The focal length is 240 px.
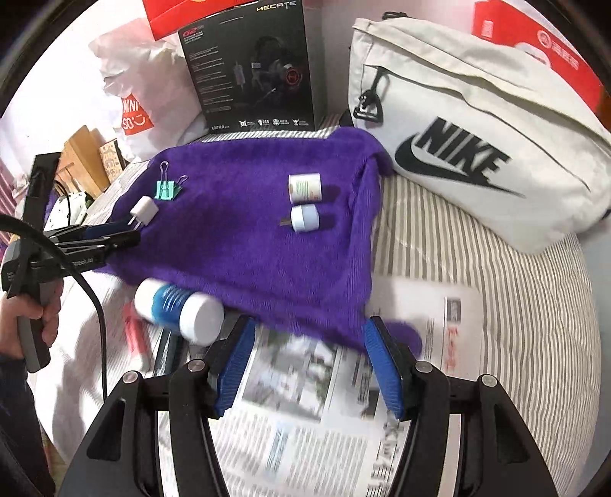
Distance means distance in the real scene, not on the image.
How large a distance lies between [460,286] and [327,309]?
12.2cm

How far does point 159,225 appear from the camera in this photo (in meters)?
0.252

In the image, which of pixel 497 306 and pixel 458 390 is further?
pixel 497 306

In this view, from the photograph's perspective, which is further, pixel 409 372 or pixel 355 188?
pixel 355 188

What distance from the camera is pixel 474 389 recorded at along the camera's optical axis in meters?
0.060

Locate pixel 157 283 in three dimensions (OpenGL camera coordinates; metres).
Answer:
(-0.125, -0.019, -0.161)

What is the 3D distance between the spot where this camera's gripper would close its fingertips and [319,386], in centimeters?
5.7

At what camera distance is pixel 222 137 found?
37.1cm

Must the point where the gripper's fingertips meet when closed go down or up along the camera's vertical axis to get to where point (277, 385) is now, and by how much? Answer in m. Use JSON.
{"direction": "down", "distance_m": 0.055}

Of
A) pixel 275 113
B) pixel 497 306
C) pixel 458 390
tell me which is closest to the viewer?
pixel 458 390

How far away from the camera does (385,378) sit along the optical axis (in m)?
0.080

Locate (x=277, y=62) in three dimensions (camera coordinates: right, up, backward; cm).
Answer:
(-4.8, 28.2, -24.4)

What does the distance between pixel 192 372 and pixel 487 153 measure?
261 mm

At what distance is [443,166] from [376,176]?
0.073 metres

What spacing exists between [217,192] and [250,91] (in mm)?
186

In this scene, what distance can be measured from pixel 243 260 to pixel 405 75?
24.9 cm

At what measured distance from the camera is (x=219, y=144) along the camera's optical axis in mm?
284

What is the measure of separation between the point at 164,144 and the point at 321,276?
1.316 ft

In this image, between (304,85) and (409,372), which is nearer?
(409,372)

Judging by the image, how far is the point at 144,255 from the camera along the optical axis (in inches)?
8.97

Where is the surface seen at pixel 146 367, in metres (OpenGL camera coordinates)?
(-0.149, -0.097, -0.159)

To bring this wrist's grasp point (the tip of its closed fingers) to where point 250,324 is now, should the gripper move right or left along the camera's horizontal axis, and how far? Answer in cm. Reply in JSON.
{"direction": "left", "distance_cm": 3.0}

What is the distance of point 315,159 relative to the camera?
26.3 cm

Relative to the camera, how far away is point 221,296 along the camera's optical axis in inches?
6.17

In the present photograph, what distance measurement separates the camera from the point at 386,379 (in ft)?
0.257

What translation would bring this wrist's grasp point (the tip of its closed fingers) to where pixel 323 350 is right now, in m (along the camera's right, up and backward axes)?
(0.008, -0.030, -0.036)

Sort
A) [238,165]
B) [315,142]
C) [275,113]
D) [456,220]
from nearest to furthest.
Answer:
[456,220], [315,142], [238,165], [275,113]
